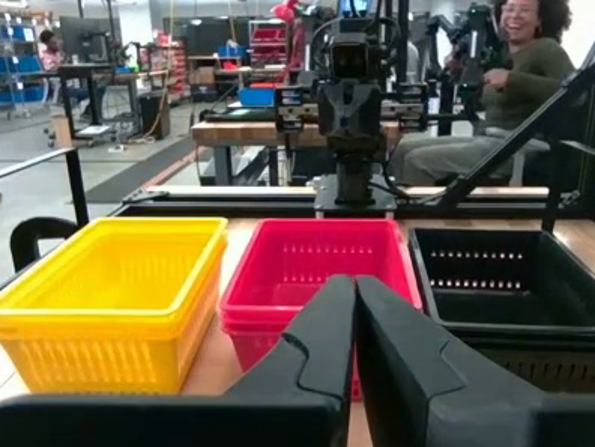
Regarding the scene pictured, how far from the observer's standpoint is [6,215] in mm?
3524

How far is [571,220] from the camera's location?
2.424 ft

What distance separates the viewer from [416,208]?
75.9 centimetres

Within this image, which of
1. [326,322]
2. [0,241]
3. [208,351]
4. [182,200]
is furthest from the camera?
[0,241]

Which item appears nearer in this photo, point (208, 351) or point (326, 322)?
point (326, 322)

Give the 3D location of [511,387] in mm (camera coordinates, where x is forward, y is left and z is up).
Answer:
(59, -26, -20)

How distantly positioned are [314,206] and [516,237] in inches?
15.42

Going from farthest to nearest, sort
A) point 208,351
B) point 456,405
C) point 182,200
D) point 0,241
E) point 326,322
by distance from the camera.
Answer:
point 0,241 → point 182,200 → point 208,351 → point 326,322 → point 456,405

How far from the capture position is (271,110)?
1.973 meters

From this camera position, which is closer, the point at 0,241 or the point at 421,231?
the point at 421,231

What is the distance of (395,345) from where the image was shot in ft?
0.235

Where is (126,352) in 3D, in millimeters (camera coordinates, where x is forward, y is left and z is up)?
(283, 97, -74)

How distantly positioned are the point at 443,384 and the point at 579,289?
13.60 inches

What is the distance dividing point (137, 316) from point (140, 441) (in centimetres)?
25.3

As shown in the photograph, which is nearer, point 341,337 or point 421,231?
point 341,337

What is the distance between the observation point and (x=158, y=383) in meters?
0.297

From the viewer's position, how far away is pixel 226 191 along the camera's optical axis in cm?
91.1

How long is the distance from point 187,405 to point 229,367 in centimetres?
32.8

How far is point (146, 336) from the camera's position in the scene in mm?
276

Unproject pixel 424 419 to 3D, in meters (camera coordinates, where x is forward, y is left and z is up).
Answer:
(0.060, -0.016, -0.024)

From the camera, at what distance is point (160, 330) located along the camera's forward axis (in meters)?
0.276

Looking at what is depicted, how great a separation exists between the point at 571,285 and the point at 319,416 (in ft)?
1.266

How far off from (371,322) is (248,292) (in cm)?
26.4
